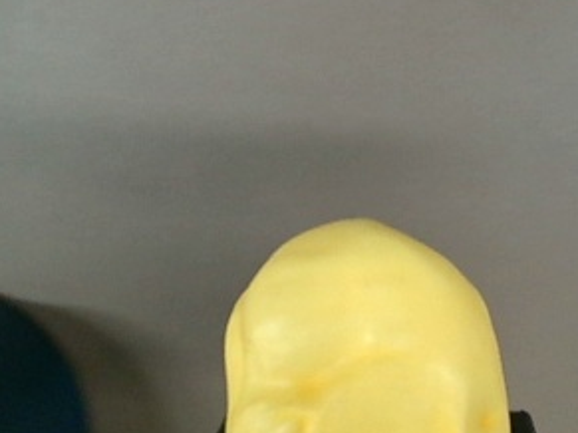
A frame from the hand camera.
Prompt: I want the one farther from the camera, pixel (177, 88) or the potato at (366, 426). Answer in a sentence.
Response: Seen from the camera, of pixel (177, 88) and the potato at (366, 426) the further one is pixel (177, 88).

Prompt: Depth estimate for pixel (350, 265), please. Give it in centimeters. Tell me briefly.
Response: The camera is separated from pixel (350, 265) by 13.0 centimeters.

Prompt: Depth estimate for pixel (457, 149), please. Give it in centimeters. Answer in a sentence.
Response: The estimated depth of pixel (457, 149) from the camera is 37.7 centimeters.

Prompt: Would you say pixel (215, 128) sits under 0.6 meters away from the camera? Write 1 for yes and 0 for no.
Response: 1

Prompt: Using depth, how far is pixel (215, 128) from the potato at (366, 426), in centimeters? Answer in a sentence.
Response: Measured in 3D, the distance from pixel (215, 128) to the potato at (366, 426) is 30.3 centimeters.

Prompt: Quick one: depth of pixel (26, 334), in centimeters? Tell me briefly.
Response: The camera sees pixel (26, 334) at a depth of 44.3 centimeters.

